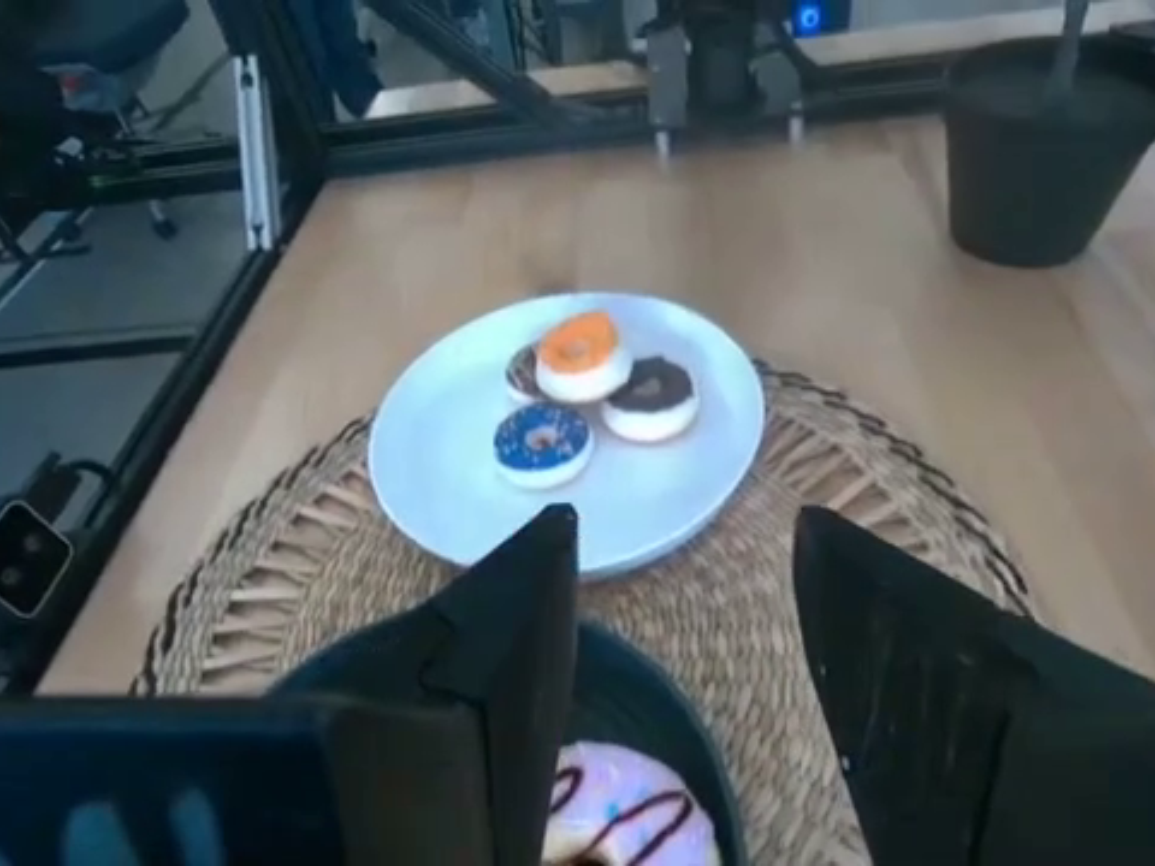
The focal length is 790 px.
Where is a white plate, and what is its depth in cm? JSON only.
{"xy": [648, 494], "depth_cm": 37.1}
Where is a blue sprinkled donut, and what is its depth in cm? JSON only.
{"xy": [542, 441], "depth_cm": 37.9}
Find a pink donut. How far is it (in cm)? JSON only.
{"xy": [626, 816], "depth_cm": 23.7}
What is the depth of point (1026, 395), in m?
0.398
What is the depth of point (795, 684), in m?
0.300
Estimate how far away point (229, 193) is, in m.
0.701
